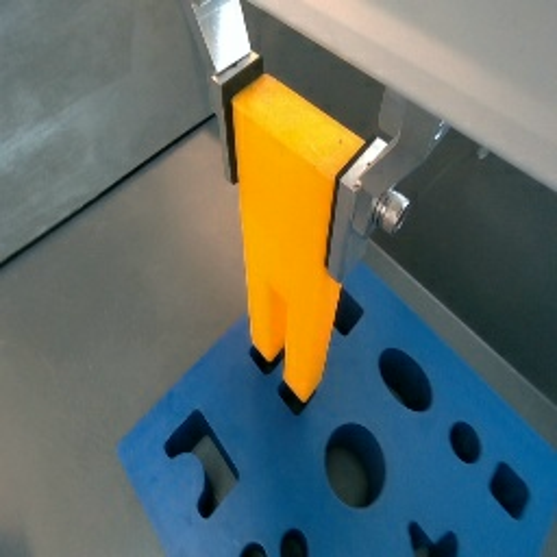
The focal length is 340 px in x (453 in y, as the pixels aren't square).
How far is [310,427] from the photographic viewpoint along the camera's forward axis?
24.4cm

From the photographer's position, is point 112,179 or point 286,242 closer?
point 286,242

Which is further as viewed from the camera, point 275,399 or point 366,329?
point 366,329

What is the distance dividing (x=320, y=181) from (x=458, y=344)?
279mm

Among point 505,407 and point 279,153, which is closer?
point 279,153

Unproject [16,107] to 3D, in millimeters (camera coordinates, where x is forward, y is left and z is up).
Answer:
(372, 283, 142)

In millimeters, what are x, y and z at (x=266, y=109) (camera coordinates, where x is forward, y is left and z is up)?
(127, 2, 47)

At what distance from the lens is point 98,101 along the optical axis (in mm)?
413

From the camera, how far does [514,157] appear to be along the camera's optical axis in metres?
0.06

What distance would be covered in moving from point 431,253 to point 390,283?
0.05 m

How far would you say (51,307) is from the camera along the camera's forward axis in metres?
0.34

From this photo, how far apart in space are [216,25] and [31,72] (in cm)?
37.5

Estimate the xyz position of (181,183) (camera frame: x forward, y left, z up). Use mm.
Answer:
(422, 113, 88)

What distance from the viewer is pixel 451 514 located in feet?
0.72

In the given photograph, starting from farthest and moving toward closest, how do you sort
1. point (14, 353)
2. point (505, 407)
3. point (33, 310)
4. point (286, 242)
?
1. point (33, 310)
2. point (14, 353)
3. point (505, 407)
4. point (286, 242)

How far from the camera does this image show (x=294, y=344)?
197 millimetres

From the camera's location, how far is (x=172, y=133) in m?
0.45

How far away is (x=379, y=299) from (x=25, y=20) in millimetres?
442

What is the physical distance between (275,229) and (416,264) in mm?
254

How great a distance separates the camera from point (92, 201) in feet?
1.34

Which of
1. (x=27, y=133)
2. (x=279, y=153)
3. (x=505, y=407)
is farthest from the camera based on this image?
(x=27, y=133)

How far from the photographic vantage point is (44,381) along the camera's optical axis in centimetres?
30.7

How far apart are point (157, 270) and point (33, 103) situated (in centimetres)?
20.5
